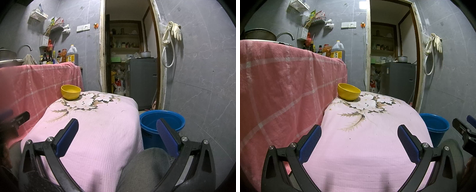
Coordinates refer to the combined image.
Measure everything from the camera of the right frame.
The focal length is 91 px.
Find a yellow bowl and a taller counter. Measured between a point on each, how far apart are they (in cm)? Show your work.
Yellow bowl: pixel (348, 92), depth ~ 46.4 cm
Taller counter: pixel (284, 74), depth ~ 14.0 cm
Gap across the image ~ 11.0 cm
Depth gap = 46.4 - 14.0 = 32.4 cm
Straight-line distance = sqrt(gap across the image**2 + depth gap**2) = sqrt(11.0**2 + 32.4**2) = 34.2 cm
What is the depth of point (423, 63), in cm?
84.8
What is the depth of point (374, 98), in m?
0.560
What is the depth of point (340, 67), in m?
0.606
